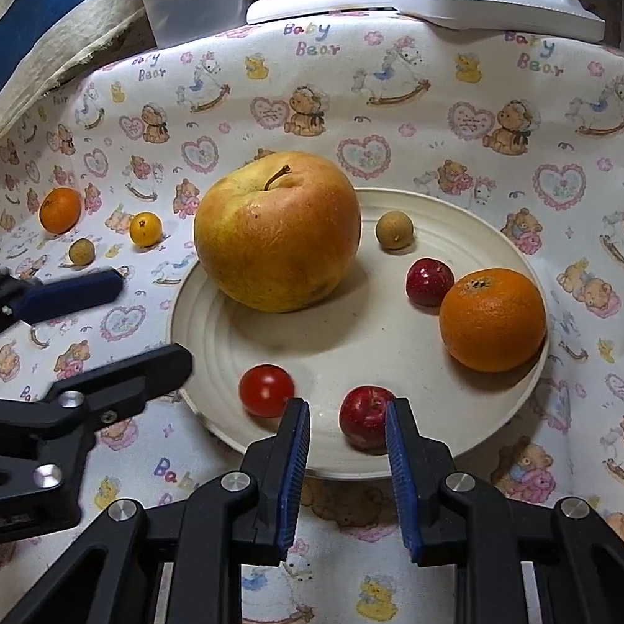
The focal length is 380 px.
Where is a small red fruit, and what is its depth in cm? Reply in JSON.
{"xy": [429, 280], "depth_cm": 19.4}
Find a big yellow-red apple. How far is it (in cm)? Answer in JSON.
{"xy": [280, 231], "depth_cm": 15.4}
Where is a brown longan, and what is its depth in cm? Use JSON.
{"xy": [395, 231], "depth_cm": 22.7}
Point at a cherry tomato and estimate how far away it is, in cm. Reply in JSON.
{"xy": [266, 389], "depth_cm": 15.1}
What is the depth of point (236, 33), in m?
0.192
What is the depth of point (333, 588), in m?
0.116
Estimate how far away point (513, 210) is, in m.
0.227
